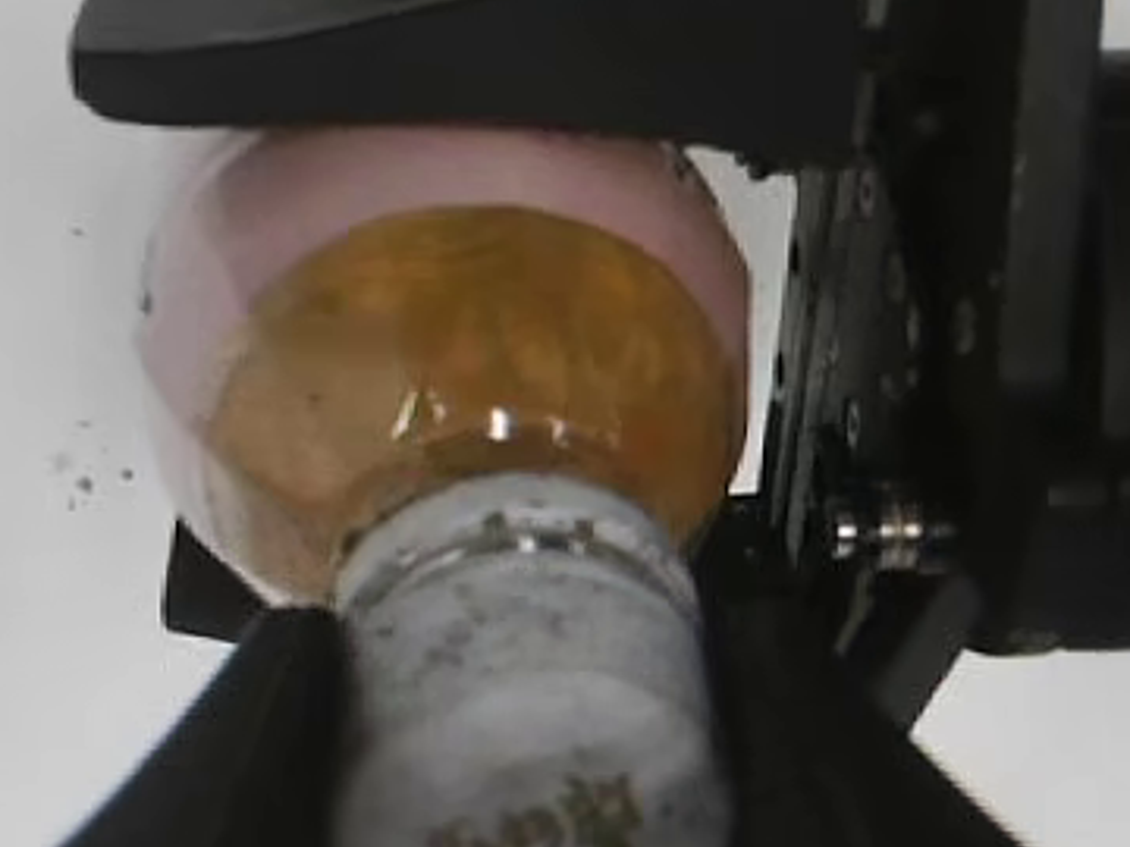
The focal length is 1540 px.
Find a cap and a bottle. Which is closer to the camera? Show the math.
Cap: pixel (528, 738), depth: about 10.0 cm
Bottle: pixel (453, 396), depth: about 12.6 cm
Compare the depths: 10.0 < 12.6
Answer: cap
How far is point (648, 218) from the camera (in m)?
0.138
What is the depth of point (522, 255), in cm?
13.0
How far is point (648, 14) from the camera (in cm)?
13.1
